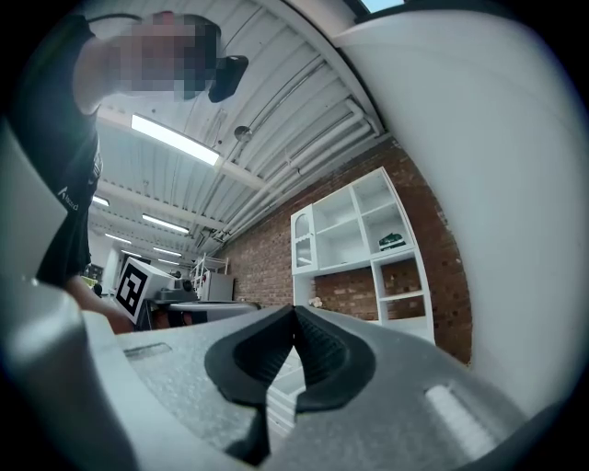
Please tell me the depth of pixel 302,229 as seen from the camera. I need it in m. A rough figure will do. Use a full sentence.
From the viewpoint of this photo, pixel 302,229 is 1.42 m away.

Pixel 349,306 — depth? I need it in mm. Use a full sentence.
From where the picture was taken, pixel 349,306 is about 1156 mm away.

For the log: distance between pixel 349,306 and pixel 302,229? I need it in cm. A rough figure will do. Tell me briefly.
Straight-line distance, pixel 349,306 to pixel 302,229: 88 cm.

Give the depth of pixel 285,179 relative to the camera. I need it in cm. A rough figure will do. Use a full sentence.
From where the picture was taken, pixel 285,179 is about 202 cm away.

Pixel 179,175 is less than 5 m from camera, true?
Yes

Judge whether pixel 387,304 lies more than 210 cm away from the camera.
No

